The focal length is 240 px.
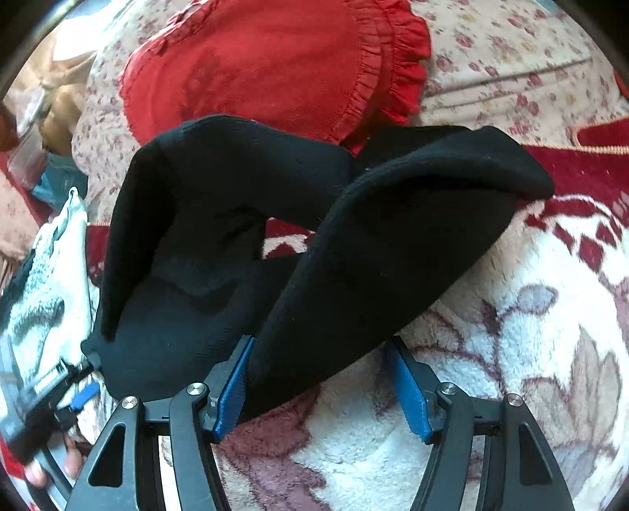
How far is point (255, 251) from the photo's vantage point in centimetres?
18.2

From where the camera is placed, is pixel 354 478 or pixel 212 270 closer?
pixel 354 478

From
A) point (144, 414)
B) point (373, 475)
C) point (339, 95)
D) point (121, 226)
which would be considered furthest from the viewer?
point (339, 95)

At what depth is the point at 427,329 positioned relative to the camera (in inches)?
4.59

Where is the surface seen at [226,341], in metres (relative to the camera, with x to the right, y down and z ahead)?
(-0.056, 0.039, 0.139)

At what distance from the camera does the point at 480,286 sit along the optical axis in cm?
11.2

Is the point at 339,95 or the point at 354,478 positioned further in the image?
the point at 339,95

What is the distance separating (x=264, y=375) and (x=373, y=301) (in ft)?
0.179

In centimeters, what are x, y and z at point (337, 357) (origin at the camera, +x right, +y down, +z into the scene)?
(0.9, 3.3, 9.9)

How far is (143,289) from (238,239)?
0.378 feet

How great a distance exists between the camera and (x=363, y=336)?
9.7 cm

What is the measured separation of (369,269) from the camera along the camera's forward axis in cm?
8.6

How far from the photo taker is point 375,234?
8.2 centimetres

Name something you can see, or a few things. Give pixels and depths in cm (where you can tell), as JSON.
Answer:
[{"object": "red heart-shaped ruffled cushion", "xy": [274, 66]}, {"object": "pants", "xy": [354, 256], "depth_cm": 8.3}]

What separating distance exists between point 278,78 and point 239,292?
211mm

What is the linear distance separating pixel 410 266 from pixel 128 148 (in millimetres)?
610

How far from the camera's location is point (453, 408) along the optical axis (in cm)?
6.1

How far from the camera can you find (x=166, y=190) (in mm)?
166
